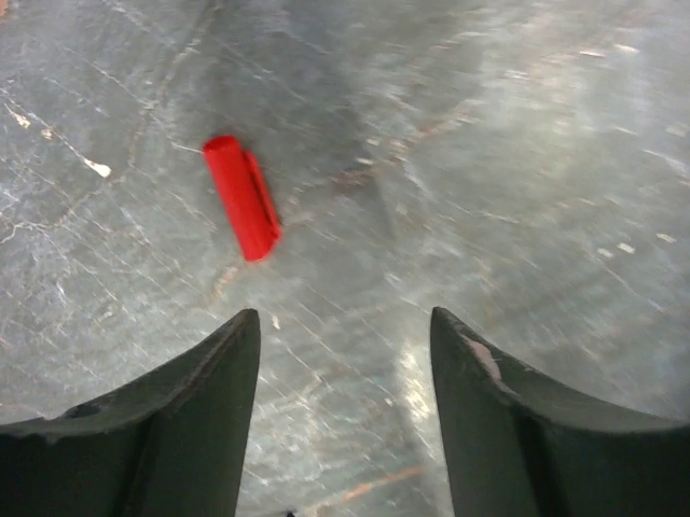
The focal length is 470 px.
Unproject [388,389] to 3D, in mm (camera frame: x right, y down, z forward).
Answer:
(20, 61, 216)

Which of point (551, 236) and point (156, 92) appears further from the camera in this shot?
point (551, 236)

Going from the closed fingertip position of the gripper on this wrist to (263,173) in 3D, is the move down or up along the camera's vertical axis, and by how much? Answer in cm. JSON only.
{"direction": "up", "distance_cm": 4.6}

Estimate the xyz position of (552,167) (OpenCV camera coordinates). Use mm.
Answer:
(67, -29, 150)

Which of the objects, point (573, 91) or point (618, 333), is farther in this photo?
point (618, 333)

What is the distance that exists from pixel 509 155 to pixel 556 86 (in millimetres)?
24

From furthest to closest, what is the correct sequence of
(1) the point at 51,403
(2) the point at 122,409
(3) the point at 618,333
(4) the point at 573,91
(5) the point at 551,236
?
(1) the point at 51,403
(3) the point at 618,333
(5) the point at 551,236
(4) the point at 573,91
(2) the point at 122,409

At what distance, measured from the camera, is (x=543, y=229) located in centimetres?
16.4

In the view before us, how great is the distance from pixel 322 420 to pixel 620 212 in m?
0.160

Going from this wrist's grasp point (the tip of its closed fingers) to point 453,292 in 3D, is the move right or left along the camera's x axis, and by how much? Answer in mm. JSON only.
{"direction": "right", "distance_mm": 43}

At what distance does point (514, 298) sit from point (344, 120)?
98mm

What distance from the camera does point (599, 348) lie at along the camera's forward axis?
0.200 metres

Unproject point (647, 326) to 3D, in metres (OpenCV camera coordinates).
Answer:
(0.127, 0.029, 0.192)

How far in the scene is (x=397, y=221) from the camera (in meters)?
0.162

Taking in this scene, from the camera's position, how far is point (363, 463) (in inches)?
10.02

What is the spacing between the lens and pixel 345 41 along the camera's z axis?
12.7 cm

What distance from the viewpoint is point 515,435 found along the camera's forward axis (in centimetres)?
7.1

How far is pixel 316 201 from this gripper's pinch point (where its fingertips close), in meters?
0.040

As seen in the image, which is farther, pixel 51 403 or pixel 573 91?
pixel 51 403

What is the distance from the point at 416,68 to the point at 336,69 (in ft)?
0.074

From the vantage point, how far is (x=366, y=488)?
0.271 meters

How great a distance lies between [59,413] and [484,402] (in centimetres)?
22.3

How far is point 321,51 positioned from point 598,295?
0.139 meters

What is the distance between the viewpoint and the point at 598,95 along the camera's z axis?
13.6 centimetres

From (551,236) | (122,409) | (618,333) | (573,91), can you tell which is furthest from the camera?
(618,333)

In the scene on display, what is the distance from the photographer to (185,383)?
8.7 cm

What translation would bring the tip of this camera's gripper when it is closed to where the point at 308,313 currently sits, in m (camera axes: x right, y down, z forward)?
(-0.014, 0.003, 0.039)
